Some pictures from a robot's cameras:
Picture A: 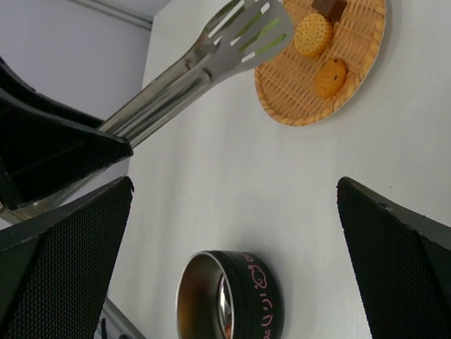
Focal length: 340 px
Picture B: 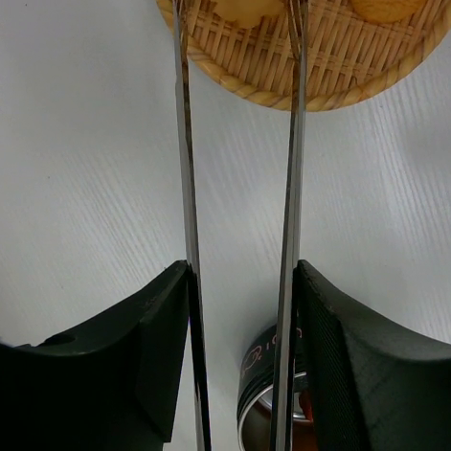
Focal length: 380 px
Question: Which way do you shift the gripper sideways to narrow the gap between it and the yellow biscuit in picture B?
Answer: Right.

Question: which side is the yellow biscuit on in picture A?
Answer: Right.

